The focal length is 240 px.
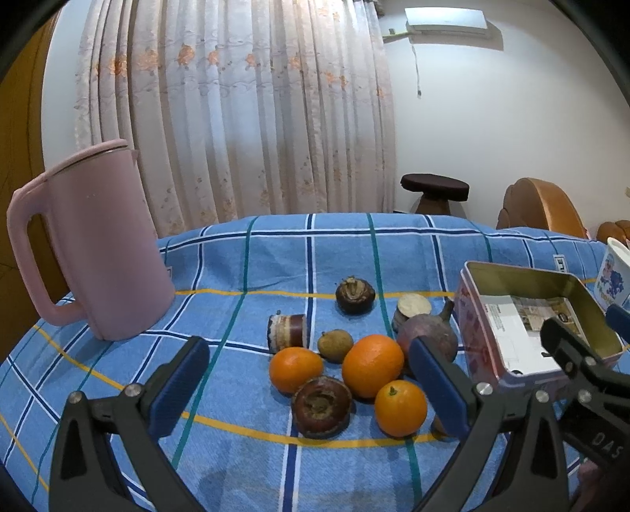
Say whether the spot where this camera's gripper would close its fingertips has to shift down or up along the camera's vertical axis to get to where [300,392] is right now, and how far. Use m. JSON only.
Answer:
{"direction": "down", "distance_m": 0.044}

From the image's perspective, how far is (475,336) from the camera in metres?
0.162

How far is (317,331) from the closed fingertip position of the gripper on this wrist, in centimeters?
9.6

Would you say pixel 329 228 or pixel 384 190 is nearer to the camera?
pixel 329 228

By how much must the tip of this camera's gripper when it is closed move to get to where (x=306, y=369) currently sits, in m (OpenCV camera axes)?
(-0.001, 0.034, 0.026)

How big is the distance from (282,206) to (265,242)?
40.27 inches

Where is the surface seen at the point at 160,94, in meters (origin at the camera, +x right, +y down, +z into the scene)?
(-0.553, -0.656, 0.595)

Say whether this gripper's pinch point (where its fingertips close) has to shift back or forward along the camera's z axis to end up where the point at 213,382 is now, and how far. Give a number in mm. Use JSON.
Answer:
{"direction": "forward", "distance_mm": 40}

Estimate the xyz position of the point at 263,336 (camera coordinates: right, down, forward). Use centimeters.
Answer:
(-4.2, 6.3, 21.9)

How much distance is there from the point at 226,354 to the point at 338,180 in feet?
5.045

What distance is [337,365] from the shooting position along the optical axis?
7.32 inches

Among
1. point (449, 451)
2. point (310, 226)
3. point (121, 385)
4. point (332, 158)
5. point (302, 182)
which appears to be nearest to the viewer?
point (449, 451)

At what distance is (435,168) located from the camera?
6.582 ft

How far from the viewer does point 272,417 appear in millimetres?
147

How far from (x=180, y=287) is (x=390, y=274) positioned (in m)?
0.273

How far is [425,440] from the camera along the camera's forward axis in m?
0.116

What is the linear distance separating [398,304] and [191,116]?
0.949 m

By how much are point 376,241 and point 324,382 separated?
186 mm

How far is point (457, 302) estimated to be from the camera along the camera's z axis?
219 mm

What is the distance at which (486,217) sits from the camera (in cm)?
191.1

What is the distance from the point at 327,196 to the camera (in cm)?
149.5

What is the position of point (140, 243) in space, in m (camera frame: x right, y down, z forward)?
(-0.188, -0.029, 0.222)

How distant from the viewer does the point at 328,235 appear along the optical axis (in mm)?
288

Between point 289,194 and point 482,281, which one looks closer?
point 482,281

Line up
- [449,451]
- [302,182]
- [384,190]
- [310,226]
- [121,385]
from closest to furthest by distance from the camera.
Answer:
[449,451]
[121,385]
[310,226]
[302,182]
[384,190]

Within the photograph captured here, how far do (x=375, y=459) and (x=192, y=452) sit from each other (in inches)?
4.81

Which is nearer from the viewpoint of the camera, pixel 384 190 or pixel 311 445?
pixel 311 445
